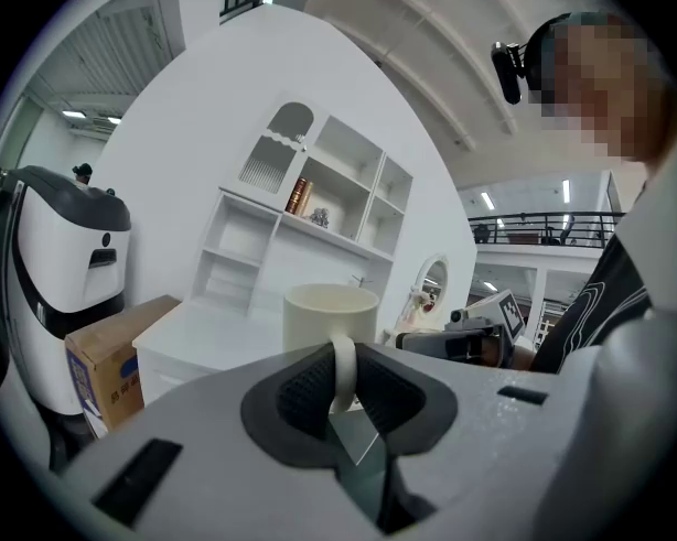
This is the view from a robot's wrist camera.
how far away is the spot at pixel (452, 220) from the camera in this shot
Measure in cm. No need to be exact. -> About 169 cm.
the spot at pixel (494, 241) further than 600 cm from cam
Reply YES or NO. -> NO.
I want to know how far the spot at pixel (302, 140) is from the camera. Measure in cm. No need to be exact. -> About 66 cm.
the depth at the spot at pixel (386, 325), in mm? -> About 1359 mm.
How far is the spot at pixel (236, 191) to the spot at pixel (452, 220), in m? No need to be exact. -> About 2.10 m.
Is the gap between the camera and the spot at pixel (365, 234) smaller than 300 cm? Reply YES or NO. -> YES.
